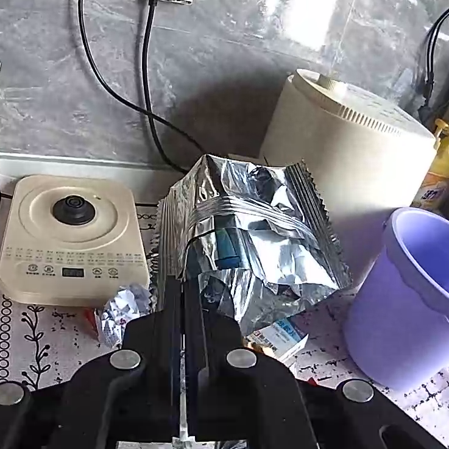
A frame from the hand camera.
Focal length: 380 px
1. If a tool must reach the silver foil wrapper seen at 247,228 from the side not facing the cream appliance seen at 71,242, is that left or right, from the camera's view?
Right
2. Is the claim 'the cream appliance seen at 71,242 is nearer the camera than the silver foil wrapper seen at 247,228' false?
Yes
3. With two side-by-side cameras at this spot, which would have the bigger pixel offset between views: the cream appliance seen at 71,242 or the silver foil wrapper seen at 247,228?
The silver foil wrapper
